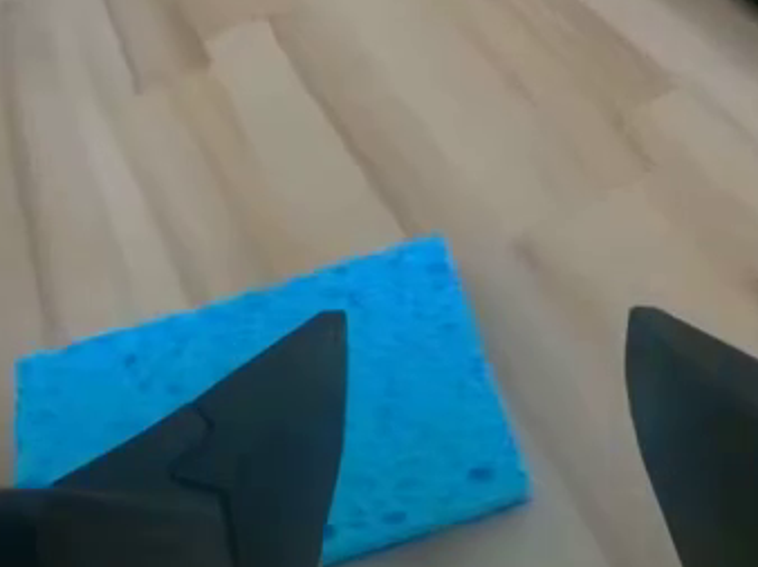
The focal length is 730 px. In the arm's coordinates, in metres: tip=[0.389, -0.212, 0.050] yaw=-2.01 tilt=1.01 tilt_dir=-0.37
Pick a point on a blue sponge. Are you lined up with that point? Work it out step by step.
Blue sponge: at (433, 469)
Going straight down, the gripper lands at: (501, 443)
Error right in the picture: about -0.014 m
Error up in the picture: about -0.005 m
Picture right, in the arm's axes = (cos(yaw), sin(yaw)) = (cos(-2.01), sin(-2.01)) = (-0.425, -0.905)
Picture up, in the arm's axes = (-sin(yaw), cos(yaw)) = (0.905, -0.425)
Move = error right * picture right + error up * picture up = -0.014 * (-0.425, -0.905) + (-0.005) * (0.905, -0.425) = (0.001, 0.015) m
Target = tip + move = (0.389, -0.212) + (0.001, 0.015) = (0.390, -0.197) m
Distance to move = sqrt(0.001^2 + 0.015^2) = 0.015 m
Lined up (within 0.02 m)? 0.015 < 0.02, so yes
